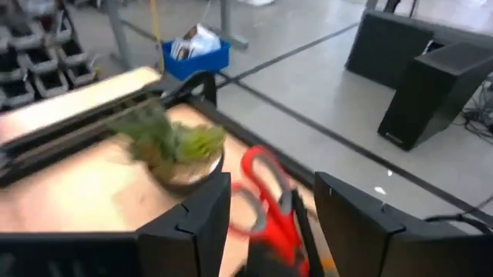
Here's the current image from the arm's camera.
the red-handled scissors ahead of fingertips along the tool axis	6.0 cm
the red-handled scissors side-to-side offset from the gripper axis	Right: 1.0 cm
